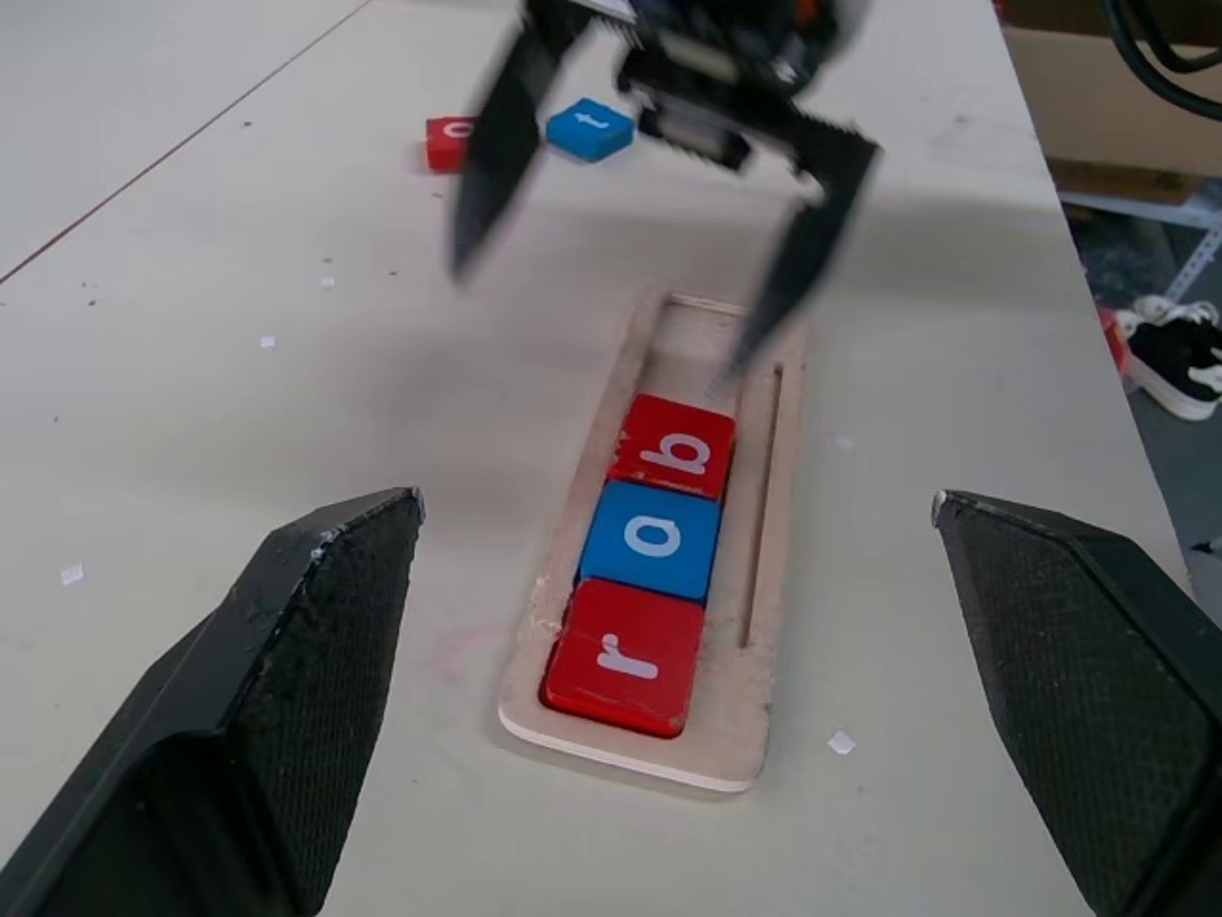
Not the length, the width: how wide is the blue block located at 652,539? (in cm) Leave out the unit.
3.1
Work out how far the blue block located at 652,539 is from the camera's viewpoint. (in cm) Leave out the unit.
19.1
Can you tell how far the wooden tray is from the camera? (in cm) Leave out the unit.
24.9
